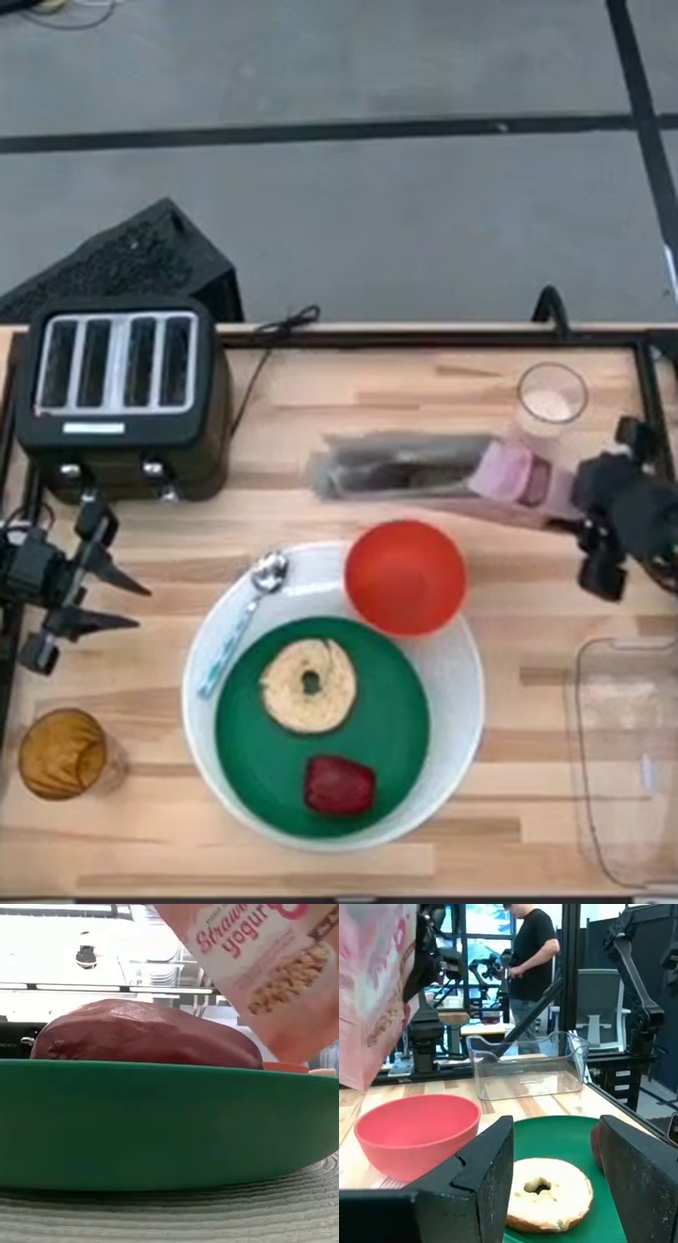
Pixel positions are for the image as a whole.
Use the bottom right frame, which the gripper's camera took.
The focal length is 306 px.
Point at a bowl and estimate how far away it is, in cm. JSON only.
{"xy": [417, 1133], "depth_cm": 43.5}
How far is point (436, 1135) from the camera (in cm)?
44.0
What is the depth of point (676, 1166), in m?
0.07
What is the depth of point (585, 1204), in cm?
30.0
